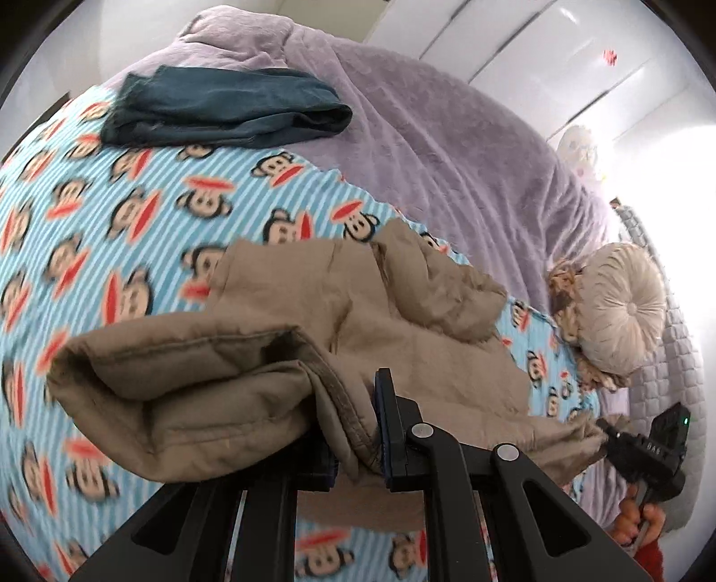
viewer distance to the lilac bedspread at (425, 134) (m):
0.59
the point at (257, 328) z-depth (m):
0.07
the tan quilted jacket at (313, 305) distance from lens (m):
0.28
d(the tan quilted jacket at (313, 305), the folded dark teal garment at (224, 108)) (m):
0.38
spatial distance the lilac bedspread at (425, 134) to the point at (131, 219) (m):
0.66
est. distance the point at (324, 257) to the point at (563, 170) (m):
0.82
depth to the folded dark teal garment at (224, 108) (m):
0.33
